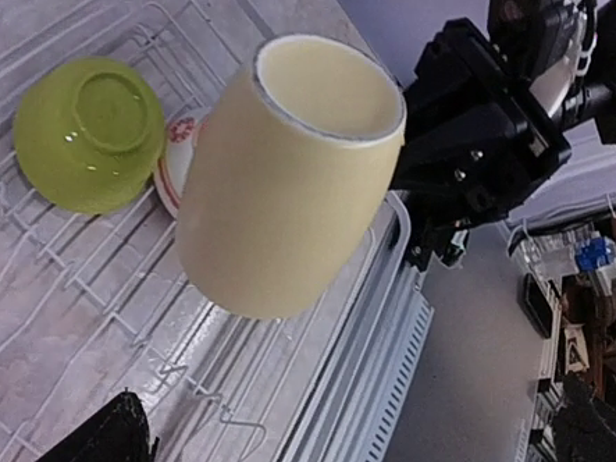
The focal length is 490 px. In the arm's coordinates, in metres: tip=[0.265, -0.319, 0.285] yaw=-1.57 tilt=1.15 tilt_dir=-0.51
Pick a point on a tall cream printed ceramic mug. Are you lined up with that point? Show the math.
Tall cream printed ceramic mug: at (301, 141)
Going straight down, the gripper lands at: (39, 387)
Offset right in the image ≈ 0.006 m
Offset up in the image ≈ 0.080 m
Image right, in the arm's axes = (cos(yaw), sin(yaw)) = (cos(-1.57), sin(-1.57)) = (0.001, -1.000)
Image up, in the arm's axes = (-sin(yaw), cos(yaw)) = (1.000, 0.001)
Move = offset right * image right + offset up * image up = 0.006 * (0.001, -1.000) + 0.080 * (1.000, 0.001) = (0.080, -0.006) m
New position = tip + move = (0.265, -0.319) + (0.080, -0.006) = (0.345, -0.325) m
Length of the move = sqrt(0.080^2 + (-0.006)^2) = 0.080 m
Lined up (within 0.02 m)? 0.080 >= 0.02, so no
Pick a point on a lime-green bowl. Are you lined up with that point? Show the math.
Lime-green bowl: at (89, 120)
Going straight down, the gripper lands at: (39, 387)
Offset right in the image ≈ -0.016 m, after correcting for the viewing angle (in raw pixels, the point is right of the landing spot)
Offset up in the image ≈ 0.162 m
Image right, in the arm's axes = (cos(yaw), sin(yaw)) = (cos(-1.57), sin(-1.57)) = (0.001, -1.000)
Image up, in the arm's axes = (-sin(yaw), cos(yaw)) = (1.000, 0.001)
Move = offset right * image right + offset up * image up = -0.016 * (0.001, -1.000) + 0.162 * (1.000, 0.001) = (0.162, 0.016) m
New position = tip + move = (0.265, -0.319) + (0.162, 0.016) = (0.427, -0.303) m
Length of the move = sqrt(0.162^2 + 0.016^2) = 0.163 m
Lined up (within 0.02 m)? 0.163 >= 0.02, so no
